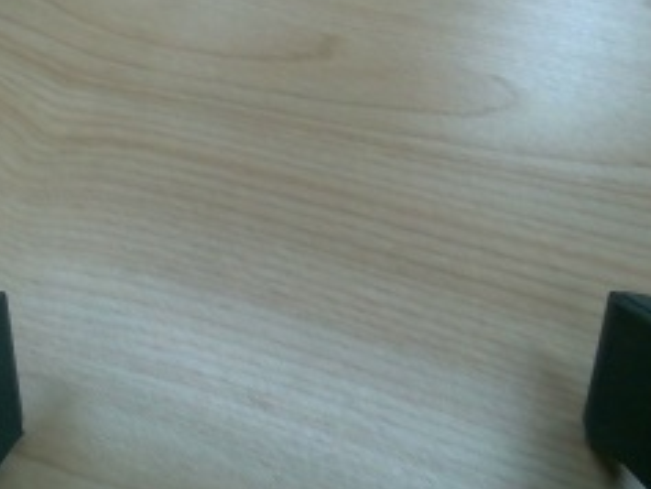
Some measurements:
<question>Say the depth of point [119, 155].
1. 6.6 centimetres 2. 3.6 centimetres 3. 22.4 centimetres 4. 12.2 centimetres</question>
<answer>4. 12.2 centimetres</answer>
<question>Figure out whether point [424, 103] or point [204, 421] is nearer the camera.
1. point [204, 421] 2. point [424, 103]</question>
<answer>1. point [204, 421]</answer>
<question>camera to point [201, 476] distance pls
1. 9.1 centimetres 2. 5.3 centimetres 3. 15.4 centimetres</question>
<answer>1. 9.1 centimetres</answer>
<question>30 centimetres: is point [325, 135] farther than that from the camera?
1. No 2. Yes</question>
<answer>1. No</answer>
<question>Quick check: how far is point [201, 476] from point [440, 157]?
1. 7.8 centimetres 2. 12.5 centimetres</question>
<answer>1. 7.8 centimetres</answer>
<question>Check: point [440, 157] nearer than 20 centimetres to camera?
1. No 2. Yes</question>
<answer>2. Yes</answer>
